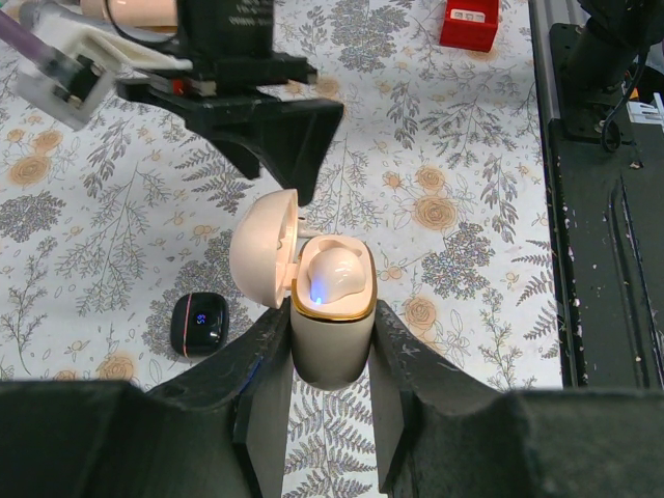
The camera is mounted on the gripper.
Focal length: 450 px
Of the spot at (492, 131) and the blue display at (199, 321), which lies nearer to the camera?
[a] the spot at (492, 131) [b] the blue display at (199, 321)
Answer:
b
Which has the larger depth value, the spot at (351, 434) or the black rail at (611, 260)?
[a] the black rail at (611, 260) [b] the spot at (351, 434)
Answer:
a
Need depth of the spot at (588, 159) from the camera.
[a] 0.096 m [b] 0.210 m [c] 0.998 m [d] 0.458 m
Answer:
d
please estimate depth for the spot at (429, 311)
[a] 0.375 m [b] 0.736 m [c] 1.442 m [d] 0.191 m
Answer:
a
Quick check: how far is the black rail at (611, 260) from the cream charging case at (333, 342)?
[a] 0.564 m [b] 0.383 m
Answer:
b
What's the camera's distance to the cream charging case at (333, 342)?
[a] 0.057 m [b] 0.110 m [c] 0.214 m
Answer:
b
